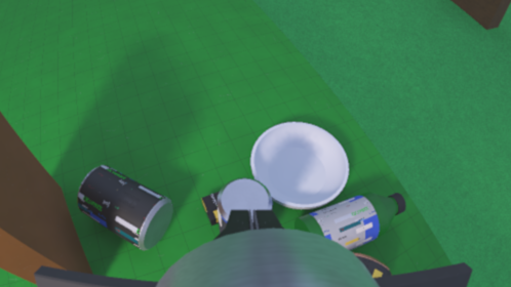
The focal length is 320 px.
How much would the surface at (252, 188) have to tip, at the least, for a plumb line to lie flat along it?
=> 89 degrees.
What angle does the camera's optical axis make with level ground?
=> 55 degrees.
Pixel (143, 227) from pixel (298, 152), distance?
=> 10.0 in.
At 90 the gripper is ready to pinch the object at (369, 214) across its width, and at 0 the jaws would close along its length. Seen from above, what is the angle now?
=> 19 degrees.
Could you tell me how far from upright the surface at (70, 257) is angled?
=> 0 degrees.
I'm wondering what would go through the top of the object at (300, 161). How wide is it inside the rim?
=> 5.2 in.
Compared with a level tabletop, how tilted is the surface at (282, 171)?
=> 0 degrees.
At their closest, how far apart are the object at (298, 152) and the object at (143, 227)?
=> 4.5 in.
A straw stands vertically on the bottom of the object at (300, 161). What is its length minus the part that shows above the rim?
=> 1.2 in.
